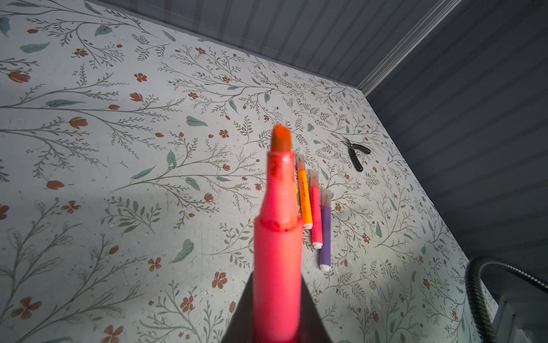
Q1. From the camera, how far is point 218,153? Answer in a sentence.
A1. The picture puts point 218,153 at a depth of 11.5 inches.

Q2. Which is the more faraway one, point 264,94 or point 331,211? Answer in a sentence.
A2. Seen from the camera, of point 264,94 and point 331,211 the further one is point 264,94.

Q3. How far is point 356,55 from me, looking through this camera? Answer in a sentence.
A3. The z-distance from the camera to point 356,55 is 25.8 inches.

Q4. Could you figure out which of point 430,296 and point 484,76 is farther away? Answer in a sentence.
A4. Seen from the camera, of point 430,296 and point 484,76 the further one is point 484,76.

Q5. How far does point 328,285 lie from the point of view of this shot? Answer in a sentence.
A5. From where the picture was taken, point 328,285 is about 11.0 inches away.

